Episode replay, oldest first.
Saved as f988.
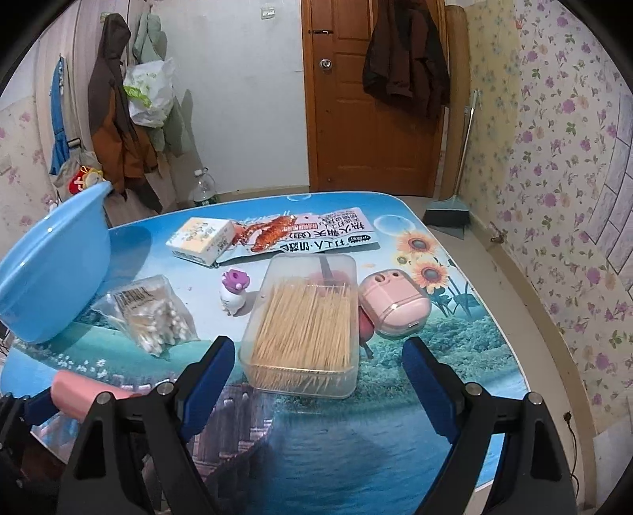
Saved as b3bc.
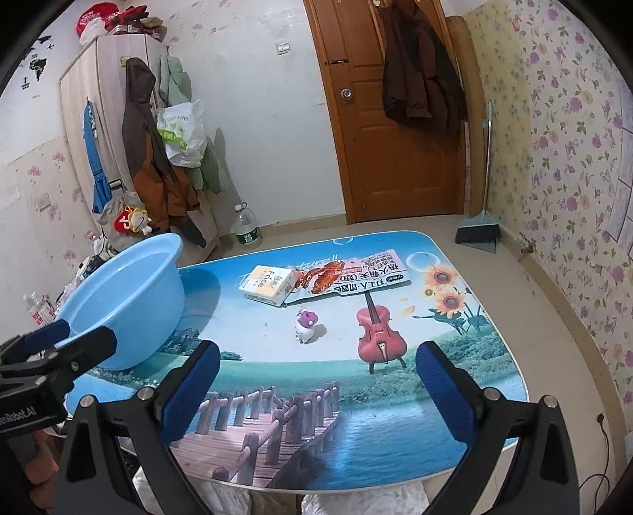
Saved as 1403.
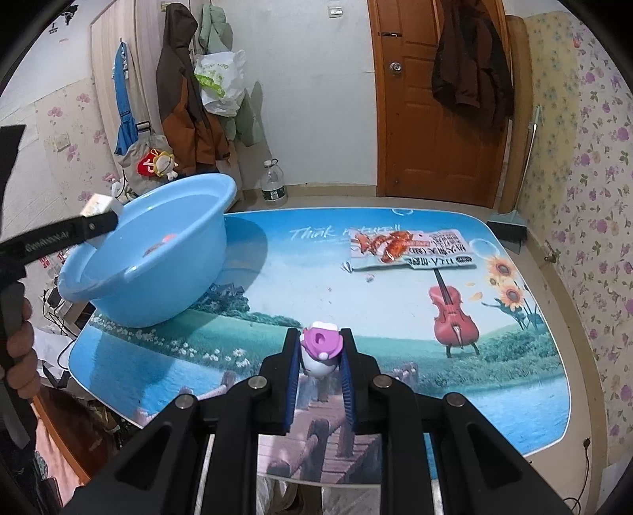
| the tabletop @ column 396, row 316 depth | 213 mm |
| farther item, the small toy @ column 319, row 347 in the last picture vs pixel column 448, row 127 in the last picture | Pixel column 448, row 127 in the last picture |
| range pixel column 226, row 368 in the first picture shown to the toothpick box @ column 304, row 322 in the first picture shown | 58 mm |
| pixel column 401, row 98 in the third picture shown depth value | 1121 mm |
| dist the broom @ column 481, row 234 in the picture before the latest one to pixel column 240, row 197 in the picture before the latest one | 1638 mm |
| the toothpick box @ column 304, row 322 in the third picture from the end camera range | 143 mm |
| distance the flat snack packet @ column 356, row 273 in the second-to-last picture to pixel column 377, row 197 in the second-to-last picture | 1418 mm |
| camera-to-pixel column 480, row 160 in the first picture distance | 1072 mm |
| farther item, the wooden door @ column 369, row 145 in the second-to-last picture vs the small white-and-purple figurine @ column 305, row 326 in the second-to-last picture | The wooden door |
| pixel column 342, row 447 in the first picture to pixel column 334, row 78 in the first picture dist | 1579 mm |
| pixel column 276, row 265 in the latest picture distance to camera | 286 mm |
